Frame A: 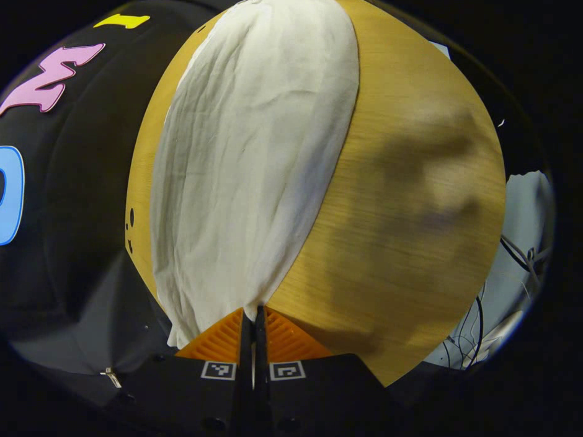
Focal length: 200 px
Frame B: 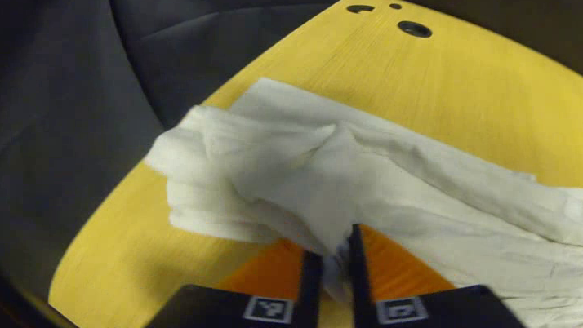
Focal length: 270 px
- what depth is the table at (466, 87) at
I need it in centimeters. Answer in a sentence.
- The z-distance from the camera to the table at (466, 87) is 23.1 centimeters.
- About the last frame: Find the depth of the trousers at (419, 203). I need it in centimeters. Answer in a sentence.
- From the lens, the trousers at (419, 203) are about 14.7 centimeters away.
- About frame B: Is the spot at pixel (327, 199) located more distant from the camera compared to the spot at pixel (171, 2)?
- No.
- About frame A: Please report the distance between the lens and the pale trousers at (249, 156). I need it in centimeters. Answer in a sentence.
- Along the camera's viewing axis, the pale trousers at (249, 156) are 13.3 centimeters out.
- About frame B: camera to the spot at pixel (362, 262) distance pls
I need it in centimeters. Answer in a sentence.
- The depth of the spot at pixel (362, 262) is 10.2 centimeters.
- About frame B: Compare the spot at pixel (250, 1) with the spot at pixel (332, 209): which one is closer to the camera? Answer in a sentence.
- Of the spot at pixel (332, 209) and the spot at pixel (250, 1), the one nearer the lens is the spot at pixel (332, 209).
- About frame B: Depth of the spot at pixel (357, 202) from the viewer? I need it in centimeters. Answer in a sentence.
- The distance between the lens and the spot at pixel (357, 202) is 14.8 centimeters.
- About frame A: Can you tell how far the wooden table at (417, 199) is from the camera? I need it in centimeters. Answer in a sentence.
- Measured from the camera, the wooden table at (417, 199) is 7.7 centimeters away.
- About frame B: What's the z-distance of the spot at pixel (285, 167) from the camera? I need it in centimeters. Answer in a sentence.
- The depth at the spot at pixel (285, 167) is 15.8 centimeters.
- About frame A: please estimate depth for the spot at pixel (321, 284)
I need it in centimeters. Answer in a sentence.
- Looking through the camera, the spot at pixel (321, 284) is about 10.6 centimeters away.
